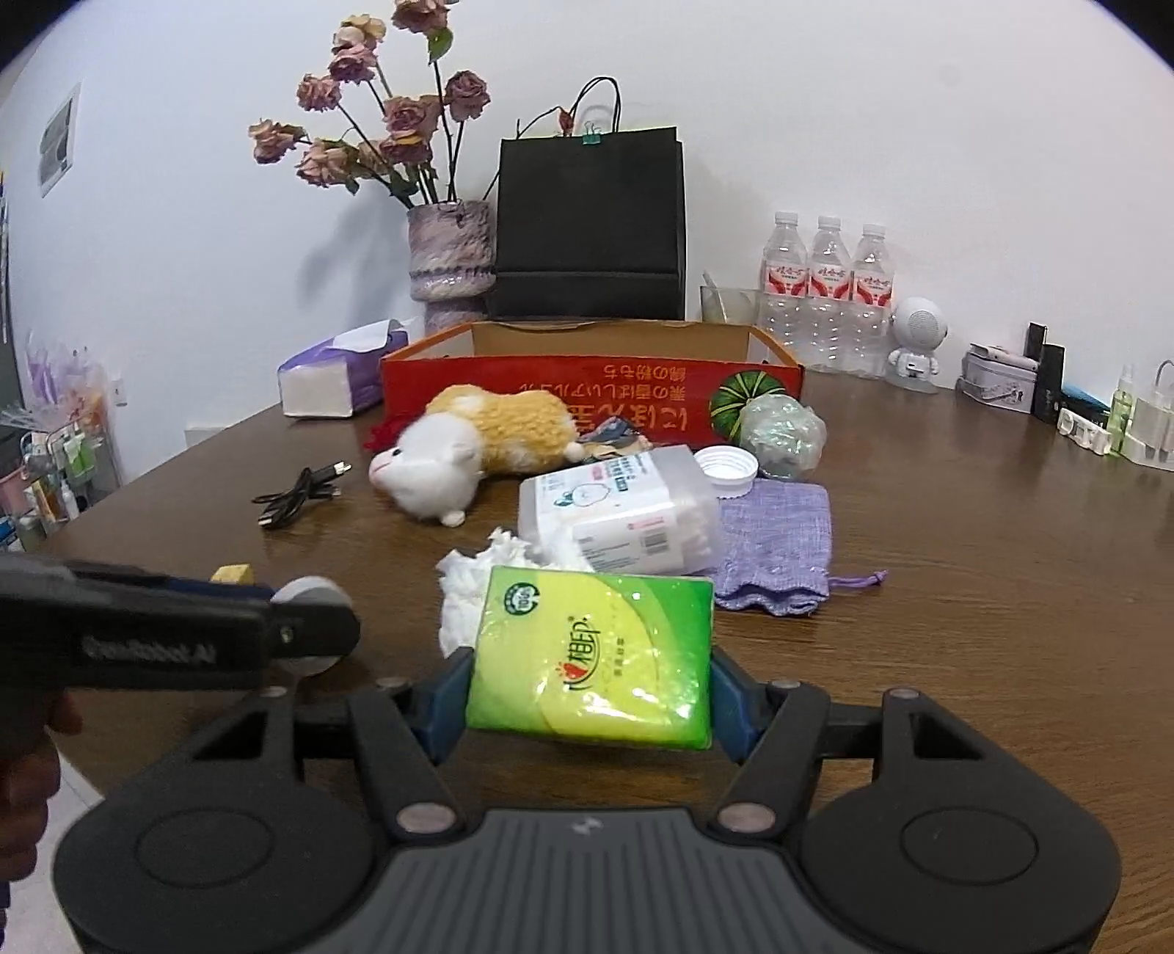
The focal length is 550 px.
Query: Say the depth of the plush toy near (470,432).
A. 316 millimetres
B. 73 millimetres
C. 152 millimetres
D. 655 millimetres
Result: A.
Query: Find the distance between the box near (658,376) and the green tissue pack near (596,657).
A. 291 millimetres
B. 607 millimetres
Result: A.
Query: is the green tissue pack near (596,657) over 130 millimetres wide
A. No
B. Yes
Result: A.
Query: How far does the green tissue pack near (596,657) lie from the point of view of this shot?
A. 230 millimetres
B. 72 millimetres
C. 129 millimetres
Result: C.
